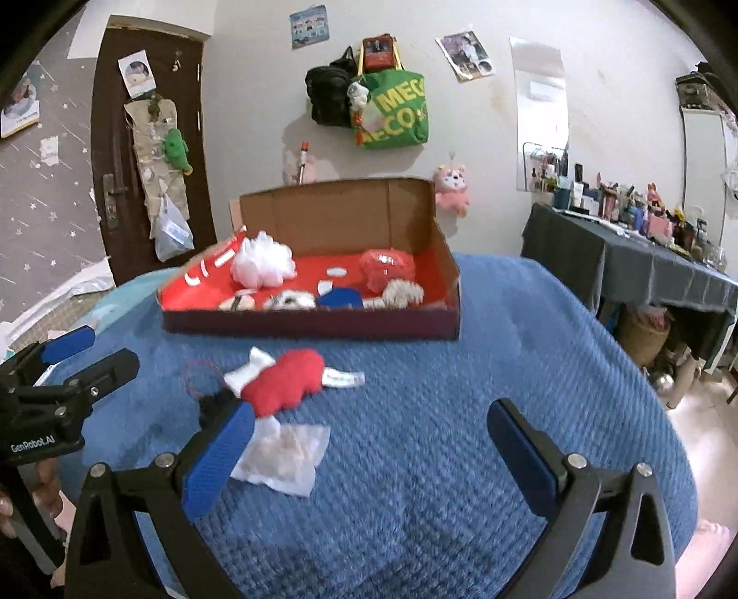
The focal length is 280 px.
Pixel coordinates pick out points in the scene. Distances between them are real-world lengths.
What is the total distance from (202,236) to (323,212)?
4.474 feet

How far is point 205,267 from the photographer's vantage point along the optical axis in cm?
38.4

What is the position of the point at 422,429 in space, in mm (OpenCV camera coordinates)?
(37, 77, 184)

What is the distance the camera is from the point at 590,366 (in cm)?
21.1

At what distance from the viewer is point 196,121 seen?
1.123 meters

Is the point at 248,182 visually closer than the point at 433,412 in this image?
No

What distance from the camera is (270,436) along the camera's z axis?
0.176m

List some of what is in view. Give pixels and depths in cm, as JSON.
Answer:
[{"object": "red plush toy", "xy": [285, 381], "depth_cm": 20.2}, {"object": "crumpled white tissue", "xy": [284, 454], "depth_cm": 16.0}, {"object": "shallow cardboard box", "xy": [314, 325], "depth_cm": 27.0}, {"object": "blue textured blanket", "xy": [461, 415], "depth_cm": 19.2}]

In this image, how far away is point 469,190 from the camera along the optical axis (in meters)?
1.202

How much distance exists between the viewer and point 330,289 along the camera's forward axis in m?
0.376

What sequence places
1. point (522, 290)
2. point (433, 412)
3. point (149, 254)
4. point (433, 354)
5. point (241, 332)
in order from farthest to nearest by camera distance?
1. point (149, 254)
2. point (522, 290)
3. point (241, 332)
4. point (433, 354)
5. point (433, 412)

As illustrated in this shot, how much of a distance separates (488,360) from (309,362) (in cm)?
15.8

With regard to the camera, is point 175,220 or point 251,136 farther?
point 251,136

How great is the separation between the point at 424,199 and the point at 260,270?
282 mm

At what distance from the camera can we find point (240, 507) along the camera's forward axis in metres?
0.131

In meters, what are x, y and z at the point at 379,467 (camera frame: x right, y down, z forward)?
(0.006, 0.093, 0.160)

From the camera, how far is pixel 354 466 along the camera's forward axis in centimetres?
16.2

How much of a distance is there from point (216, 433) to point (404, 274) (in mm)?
292
